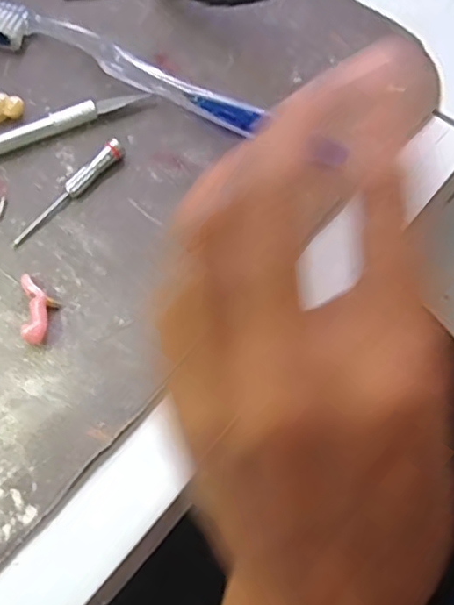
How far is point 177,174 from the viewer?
0.255 metres

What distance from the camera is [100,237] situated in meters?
0.241

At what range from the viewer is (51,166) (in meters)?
0.255

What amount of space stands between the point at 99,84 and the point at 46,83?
24mm

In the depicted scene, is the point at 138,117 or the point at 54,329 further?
the point at 138,117

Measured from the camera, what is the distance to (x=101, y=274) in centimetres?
23.4

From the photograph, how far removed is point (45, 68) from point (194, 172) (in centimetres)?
8.9

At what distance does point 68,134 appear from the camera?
26.2cm

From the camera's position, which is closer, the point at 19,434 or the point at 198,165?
the point at 19,434

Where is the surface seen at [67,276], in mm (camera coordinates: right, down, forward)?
(-63, -10, 234)

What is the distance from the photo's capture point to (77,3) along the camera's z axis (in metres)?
0.295

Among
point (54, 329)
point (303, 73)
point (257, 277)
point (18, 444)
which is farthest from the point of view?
point (303, 73)

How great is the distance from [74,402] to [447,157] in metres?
0.193

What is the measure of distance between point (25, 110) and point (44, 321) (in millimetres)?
104

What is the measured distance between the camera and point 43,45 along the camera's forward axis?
28.1cm

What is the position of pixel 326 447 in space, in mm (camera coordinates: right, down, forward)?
(21, 32, 133)

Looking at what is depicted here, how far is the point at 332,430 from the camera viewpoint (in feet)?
0.427

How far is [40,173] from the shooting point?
25.3 centimetres

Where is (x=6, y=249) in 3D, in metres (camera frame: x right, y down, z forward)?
(-0.088, -0.021, 0.237)

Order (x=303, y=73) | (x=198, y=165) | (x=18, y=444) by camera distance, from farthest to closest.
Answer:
(x=303, y=73) → (x=198, y=165) → (x=18, y=444)

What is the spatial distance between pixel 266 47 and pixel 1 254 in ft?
0.497

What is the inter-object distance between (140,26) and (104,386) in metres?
0.177

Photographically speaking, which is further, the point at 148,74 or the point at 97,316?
the point at 148,74
